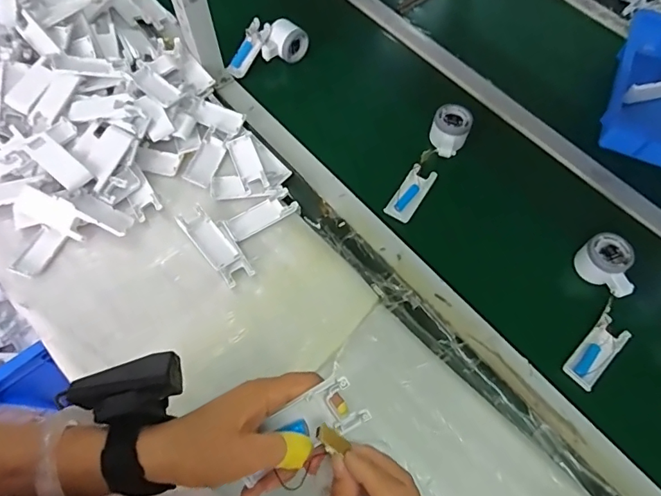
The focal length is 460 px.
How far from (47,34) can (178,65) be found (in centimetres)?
20.8

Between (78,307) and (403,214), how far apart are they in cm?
46.2

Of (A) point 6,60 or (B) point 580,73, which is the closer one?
(A) point 6,60

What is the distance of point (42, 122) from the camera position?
69.5 cm

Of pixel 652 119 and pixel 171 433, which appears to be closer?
pixel 171 433

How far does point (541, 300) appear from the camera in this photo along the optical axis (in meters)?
0.66

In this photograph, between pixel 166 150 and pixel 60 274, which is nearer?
pixel 60 274

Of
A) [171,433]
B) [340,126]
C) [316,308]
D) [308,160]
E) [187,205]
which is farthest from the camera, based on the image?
[340,126]

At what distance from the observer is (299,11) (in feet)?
3.30

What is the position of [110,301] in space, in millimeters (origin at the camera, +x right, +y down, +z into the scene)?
(-288, 69, 606)

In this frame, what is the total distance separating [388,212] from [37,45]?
24.28 inches

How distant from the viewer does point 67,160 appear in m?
0.66

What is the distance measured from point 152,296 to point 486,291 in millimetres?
465

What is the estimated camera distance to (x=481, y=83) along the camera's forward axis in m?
0.80

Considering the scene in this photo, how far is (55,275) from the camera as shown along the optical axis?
2.033ft

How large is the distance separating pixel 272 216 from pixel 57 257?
0.29 meters

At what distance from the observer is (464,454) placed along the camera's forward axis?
523 mm

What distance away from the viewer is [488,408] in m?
0.55

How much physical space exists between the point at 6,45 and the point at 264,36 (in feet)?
1.29

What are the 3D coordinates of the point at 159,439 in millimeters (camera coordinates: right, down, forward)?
(-112, 126, 303)

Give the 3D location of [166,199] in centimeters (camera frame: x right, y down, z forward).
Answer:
(-23.9, -7.1, 67.6)

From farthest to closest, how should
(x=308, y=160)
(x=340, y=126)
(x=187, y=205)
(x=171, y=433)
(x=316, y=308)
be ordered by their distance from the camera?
1. (x=340, y=126)
2. (x=308, y=160)
3. (x=187, y=205)
4. (x=316, y=308)
5. (x=171, y=433)

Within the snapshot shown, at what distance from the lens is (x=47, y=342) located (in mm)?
607
